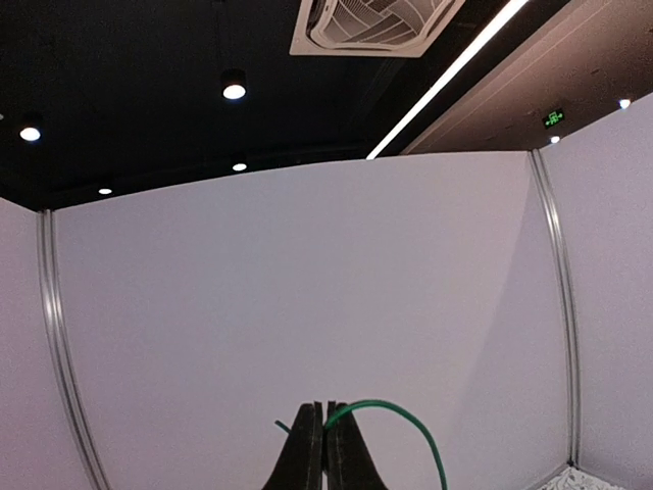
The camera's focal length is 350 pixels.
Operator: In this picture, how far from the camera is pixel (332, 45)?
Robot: The distance between the lens and pixel (332, 45) is 1.85 meters.
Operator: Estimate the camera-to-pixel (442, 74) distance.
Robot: The z-distance from the camera to pixel (442, 74) is 2.28 meters.
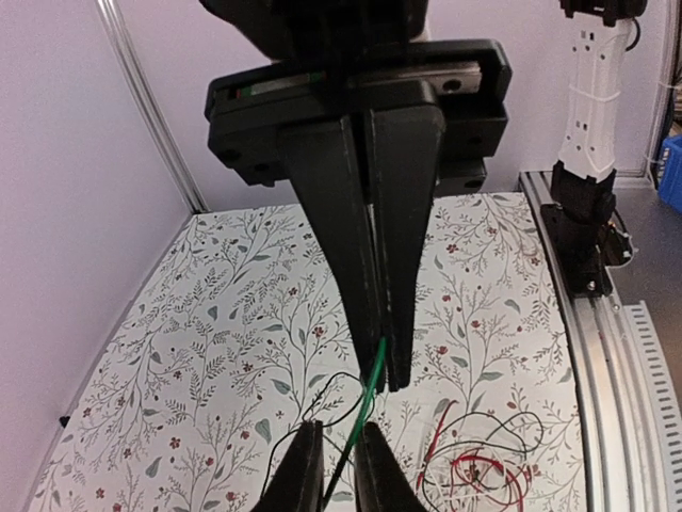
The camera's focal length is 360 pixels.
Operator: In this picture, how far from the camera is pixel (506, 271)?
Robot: The distance between the lens and pixel (506, 271) is 0.48 meters.
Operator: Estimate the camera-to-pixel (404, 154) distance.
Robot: The z-distance from the camera to pixel (404, 154) is 0.09 meters.
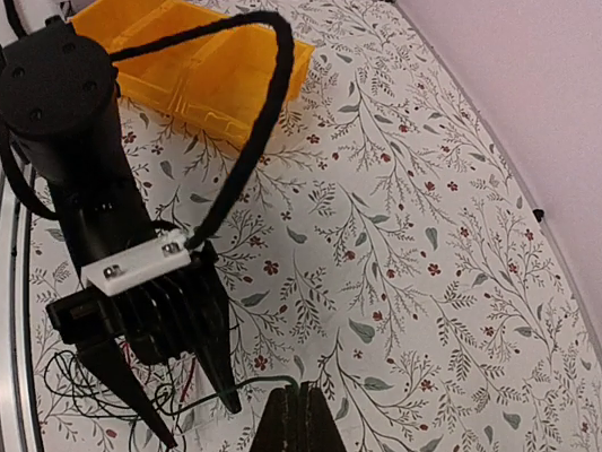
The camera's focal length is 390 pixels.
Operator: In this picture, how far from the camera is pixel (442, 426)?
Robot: The distance between the lens and pixel (442, 426) is 0.36 meters.
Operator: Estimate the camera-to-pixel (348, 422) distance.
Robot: The z-distance from the camera to pixel (348, 422) is 0.35 meters.
